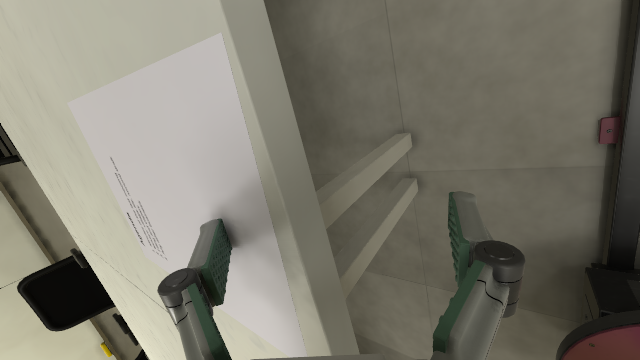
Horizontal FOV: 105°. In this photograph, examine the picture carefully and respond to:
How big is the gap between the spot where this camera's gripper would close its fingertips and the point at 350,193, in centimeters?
34.8

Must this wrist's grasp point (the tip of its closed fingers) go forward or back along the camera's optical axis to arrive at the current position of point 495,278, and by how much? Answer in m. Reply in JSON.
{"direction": "back", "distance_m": 0.067}

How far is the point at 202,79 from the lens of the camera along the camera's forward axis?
11.5cm

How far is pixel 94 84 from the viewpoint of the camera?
200 mm

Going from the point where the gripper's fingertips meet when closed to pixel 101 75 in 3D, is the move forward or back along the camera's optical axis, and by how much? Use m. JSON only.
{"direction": "forward", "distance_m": 0.028}

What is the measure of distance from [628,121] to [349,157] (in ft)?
2.322

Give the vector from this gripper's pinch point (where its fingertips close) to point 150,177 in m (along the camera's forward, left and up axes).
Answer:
(0.052, 0.151, 0.029)

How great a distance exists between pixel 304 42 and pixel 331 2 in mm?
160

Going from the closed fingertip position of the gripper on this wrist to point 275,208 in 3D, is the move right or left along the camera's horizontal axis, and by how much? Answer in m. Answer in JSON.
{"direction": "left", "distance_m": 0.030}

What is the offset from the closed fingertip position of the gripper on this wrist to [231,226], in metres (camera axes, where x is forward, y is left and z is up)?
(0.001, 0.064, -0.003)

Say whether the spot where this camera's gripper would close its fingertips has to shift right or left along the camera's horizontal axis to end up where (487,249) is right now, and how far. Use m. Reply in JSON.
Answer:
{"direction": "right", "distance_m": 0.056}

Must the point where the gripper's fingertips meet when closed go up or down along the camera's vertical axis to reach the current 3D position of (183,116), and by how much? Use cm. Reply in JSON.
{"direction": "up", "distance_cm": 6.2}

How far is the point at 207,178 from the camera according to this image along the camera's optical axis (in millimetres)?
150

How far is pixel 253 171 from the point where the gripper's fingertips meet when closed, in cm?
6.2

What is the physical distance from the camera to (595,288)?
1.826 feet

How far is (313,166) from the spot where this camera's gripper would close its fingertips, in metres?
0.967

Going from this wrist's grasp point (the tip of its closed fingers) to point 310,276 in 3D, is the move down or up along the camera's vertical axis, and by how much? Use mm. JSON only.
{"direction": "down", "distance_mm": 25}

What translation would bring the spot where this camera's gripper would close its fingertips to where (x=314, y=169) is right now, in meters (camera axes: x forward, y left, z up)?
(0.966, 0.033, 0.075)

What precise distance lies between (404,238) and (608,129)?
0.636m

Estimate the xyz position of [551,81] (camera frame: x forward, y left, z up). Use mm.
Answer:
(578, -546, 232)
